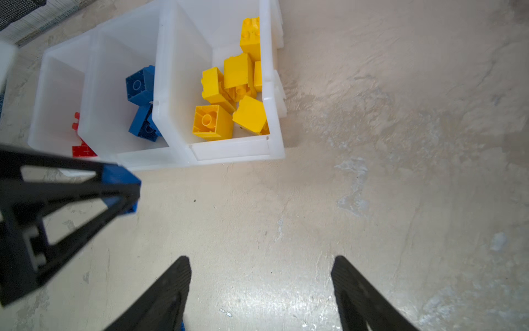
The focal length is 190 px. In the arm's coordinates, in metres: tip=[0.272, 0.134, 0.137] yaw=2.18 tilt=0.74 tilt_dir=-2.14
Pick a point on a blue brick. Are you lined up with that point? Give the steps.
Blue brick: at (140, 82)
Spot straight below the gripper: (296, 233)
Gap right in the image ≈ -0.184 m
Gap up in the image ≈ 0.177 m
Image right, in the arm's axes = (cos(yaw), sin(yaw)) = (cos(2.18), sin(2.18)) = (-0.572, 0.820)
Image up, in the arm's axes = (-sin(yaw), cos(yaw)) = (-0.820, -0.572)
Move = gap right × image right + gap up × image up = -0.184 × (-0.572, 0.820) + 0.177 × (-0.820, -0.572) = (-0.040, -0.252) m
New position = tip + move = (0.272, 0.134) + (-0.040, -0.252) = (0.232, -0.118) m
Length of the move = √((-0.040)² + (-0.252)²) = 0.255 m
Lined up (within 0.02 m)? 0.255 ≥ 0.02, so no
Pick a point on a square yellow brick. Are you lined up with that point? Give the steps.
Square yellow brick: at (237, 66)
Spot straight below the gripper: (296, 233)
Gap right in the image ≈ -0.055 m
Gap up in the image ≈ 0.181 m
Image right, in the arm's axes = (cos(yaw), sin(yaw)) = (cos(2.18), sin(2.18)) = (-0.572, 0.820)
Image up, in the arm's axes = (-sin(yaw), cos(yaw)) = (-0.820, -0.572)
Move = gap right × image right + gap up × image up = -0.055 × (-0.572, 0.820) + 0.181 × (-0.820, -0.572) = (-0.117, -0.149) m
New position = tip + move = (0.272, 0.134) + (-0.117, -0.149) = (0.155, -0.015) m
Length of the move = √((-0.117)² + (-0.149)²) = 0.189 m
Lined up (within 0.02 m)? 0.189 ≥ 0.02, so no
